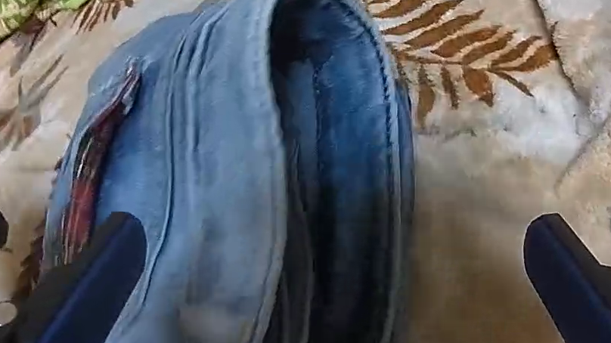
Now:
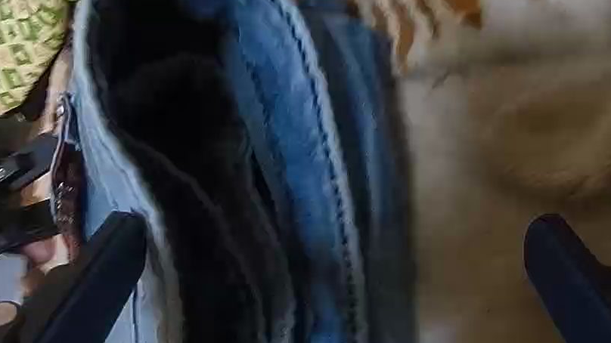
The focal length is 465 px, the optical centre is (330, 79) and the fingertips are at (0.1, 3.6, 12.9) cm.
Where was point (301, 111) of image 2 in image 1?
[370, 125]
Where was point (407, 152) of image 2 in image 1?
[414, 180]
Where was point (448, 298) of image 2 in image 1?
[436, 284]
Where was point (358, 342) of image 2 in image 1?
[388, 315]
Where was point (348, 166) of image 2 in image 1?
[401, 174]
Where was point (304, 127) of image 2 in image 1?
[369, 137]
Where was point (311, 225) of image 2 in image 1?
[348, 218]
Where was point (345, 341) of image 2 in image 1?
[376, 314]
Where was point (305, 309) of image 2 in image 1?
[326, 286]
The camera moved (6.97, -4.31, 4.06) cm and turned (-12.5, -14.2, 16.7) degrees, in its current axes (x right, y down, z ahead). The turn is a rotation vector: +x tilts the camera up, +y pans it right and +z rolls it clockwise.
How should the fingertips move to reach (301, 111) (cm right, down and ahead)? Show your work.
Same point in image 1: (370, 125)
Lens distortion: small
Corrected for the turn = (370, 125) rotated by (12.5, 14.2, -16.7) degrees = (488, -8)
Shift in x = 488 - 301 = 187 px
Pixels from centre = 488 - 330 = 158 px
Depth = (focal length · move right - pixels from centre · move ahead) / shift = (465 · 6.97 - 158 · 4.06) / 187 = (3241.05 - 641.48) / 187 = 2599.57 / 187 = 13.9 cm
Right of the camera = (x - centre x) · depth / focal length = (301 - 330) · 13.9 / 465 = -0.9 cm
Down from the camera = (y - centre y) · depth / focal length = (111 - 79) · 13.9 / 465 = 1.0 cm
From the fingertips = (right, down, depth) - fingertips = (-0.9, 1.0, 13.9) - (0.1, 3.6, 12.9) = (-1.0, -2.6, 1.0) cm
Would the fingertips close on that exact spot? no
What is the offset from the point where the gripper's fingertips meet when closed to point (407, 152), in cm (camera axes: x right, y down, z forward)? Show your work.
Same point in image 1: (414, 180)
Lens distortion: small
Corrected for the turn = (414, 180) rotated by (12.5, 14.2, -16.7) degrees = (550, 34)
Shift in x = 550 - 407 = 143 px
Pixels from centre = 550 - 330 = 220 px
Depth = (focal length · move right - pixels from centre · move ahead) / shift = (465 · 6.97 - 220 · 4.06) / 143 = (3241.05 - 893.2) / 143 = 2347.85 / 143 = 16.4 cm
Right of the camera = (x - centre x) · depth / focal length = (407 - 330) · 16.4 / 465 = 2.7 cm
Down from the camera = (y - centre y) · depth / focal length = (152 - 79) · 16.4 / 465 = 2.6 cm
From the fingertips = (right, down, depth) - fingertips = (2.7, 2.6, 16.4) - (0.1, 3.6, 12.9) = (2.6, -1.0, 3.5) cm
Would the fingertips close on that exact spot? no
